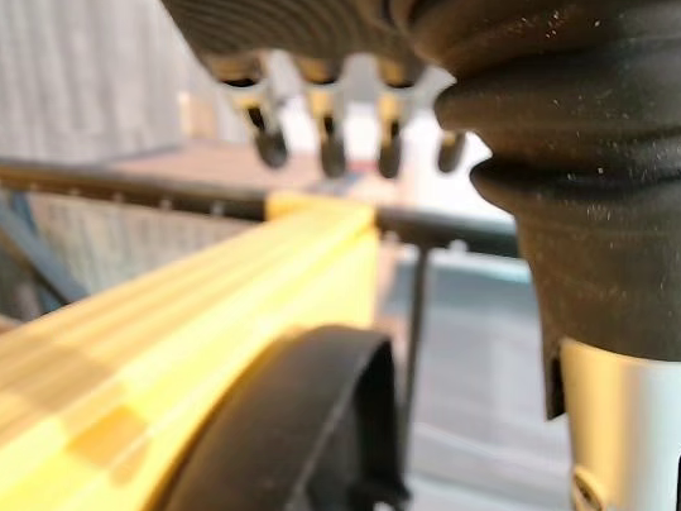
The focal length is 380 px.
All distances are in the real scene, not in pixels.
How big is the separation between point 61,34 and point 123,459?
100.4 centimetres

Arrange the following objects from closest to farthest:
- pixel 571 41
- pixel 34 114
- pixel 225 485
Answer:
pixel 571 41 → pixel 225 485 → pixel 34 114

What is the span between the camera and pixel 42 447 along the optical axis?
0.10m

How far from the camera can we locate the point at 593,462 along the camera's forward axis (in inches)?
2.59

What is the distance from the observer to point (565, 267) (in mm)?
60

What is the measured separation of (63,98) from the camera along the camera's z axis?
827 mm

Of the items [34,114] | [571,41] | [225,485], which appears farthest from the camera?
[34,114]

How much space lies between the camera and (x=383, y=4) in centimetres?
6.6

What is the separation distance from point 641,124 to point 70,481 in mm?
143

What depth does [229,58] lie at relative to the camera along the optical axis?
3.71 inches

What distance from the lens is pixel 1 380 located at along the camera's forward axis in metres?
0.11

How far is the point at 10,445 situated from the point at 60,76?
98.1 cm

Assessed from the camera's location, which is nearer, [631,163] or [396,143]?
[631,163]

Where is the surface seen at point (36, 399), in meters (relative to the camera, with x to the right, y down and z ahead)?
(-0.083, 0.039, 0.105)

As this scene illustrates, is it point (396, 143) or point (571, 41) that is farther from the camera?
point (396, 143)

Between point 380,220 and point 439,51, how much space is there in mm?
311

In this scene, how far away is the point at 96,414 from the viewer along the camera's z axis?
0.361 ft

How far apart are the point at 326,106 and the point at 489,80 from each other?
9.4 cm

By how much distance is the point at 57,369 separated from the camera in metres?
0.12

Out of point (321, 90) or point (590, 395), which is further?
point (321, 90)

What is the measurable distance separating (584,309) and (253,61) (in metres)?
0.09

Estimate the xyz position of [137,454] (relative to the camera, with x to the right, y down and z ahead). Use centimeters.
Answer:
(-6.4, 6.3, 12.3)

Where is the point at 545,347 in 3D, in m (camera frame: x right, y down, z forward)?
(0.039, 0.017, 0.072)
